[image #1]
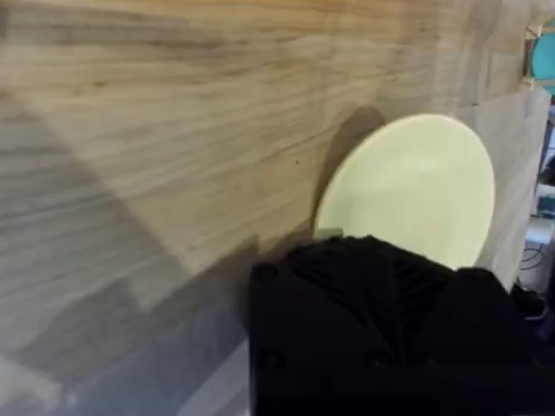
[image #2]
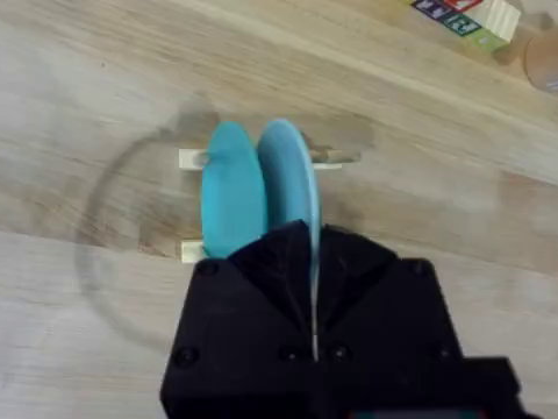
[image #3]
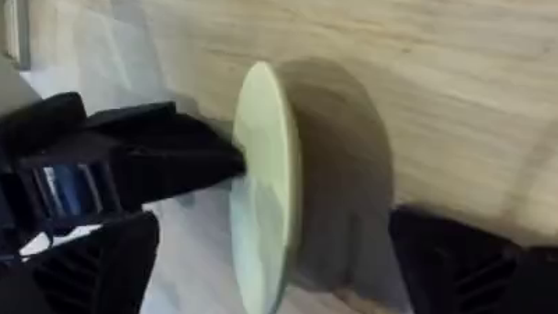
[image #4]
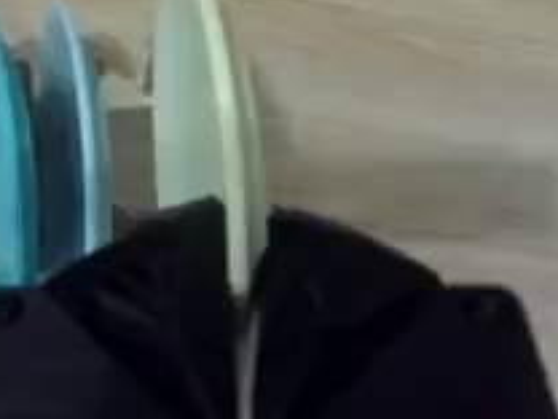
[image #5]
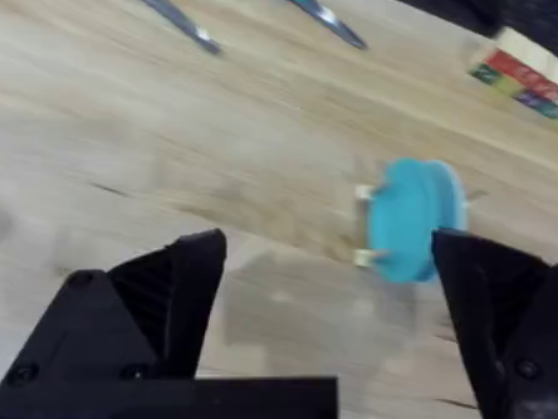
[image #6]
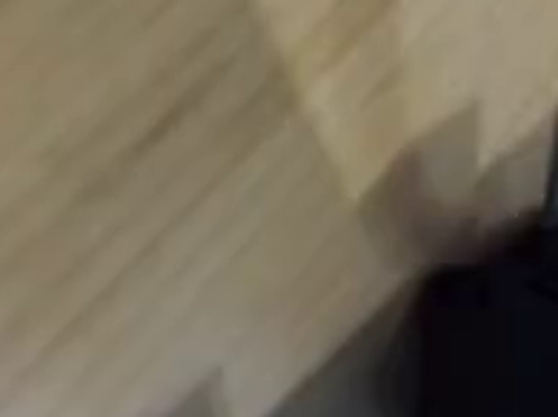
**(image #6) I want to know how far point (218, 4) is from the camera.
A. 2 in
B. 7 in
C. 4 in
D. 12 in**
C.

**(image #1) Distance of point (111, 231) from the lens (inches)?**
4 in.

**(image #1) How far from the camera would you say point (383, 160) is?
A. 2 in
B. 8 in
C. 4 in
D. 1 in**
B.

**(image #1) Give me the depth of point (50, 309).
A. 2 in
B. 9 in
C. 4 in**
C.

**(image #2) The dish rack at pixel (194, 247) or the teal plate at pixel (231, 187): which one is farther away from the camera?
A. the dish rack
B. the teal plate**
A.

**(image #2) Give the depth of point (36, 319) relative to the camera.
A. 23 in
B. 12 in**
B.

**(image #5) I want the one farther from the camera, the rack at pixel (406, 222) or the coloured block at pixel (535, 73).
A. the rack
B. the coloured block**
B.

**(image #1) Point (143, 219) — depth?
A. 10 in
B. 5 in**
B.

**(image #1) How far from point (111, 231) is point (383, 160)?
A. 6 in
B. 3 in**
A.

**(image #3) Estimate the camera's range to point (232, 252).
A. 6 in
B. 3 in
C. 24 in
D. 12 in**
D.

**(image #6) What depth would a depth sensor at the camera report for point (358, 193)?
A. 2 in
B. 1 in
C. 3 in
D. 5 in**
D.

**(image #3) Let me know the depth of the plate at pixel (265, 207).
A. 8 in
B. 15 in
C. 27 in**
A.

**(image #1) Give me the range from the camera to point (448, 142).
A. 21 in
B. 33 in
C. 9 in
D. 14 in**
C.

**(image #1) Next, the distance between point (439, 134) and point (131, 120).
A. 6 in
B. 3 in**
A.

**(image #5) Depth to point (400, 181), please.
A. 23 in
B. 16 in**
B.

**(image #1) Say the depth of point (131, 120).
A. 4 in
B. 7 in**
A.

